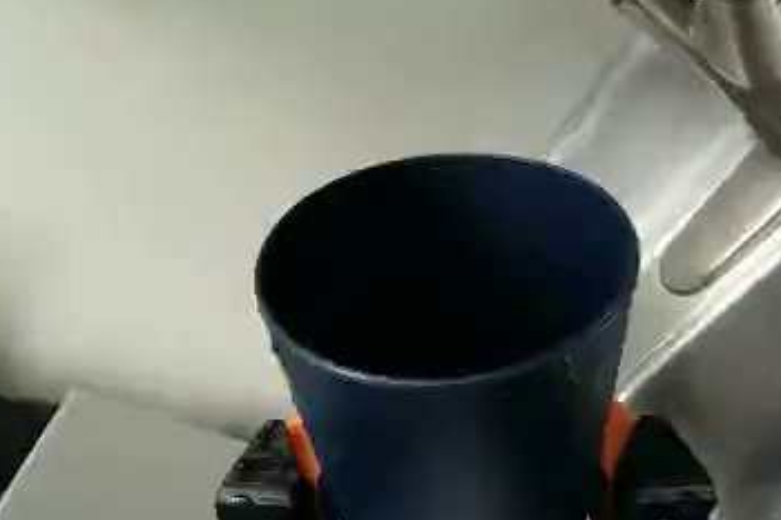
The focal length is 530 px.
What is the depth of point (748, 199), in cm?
33.9
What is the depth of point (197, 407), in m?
0.54
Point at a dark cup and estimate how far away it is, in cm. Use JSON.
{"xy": [447, 293], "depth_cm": 13.7}
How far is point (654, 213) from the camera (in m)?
0.42
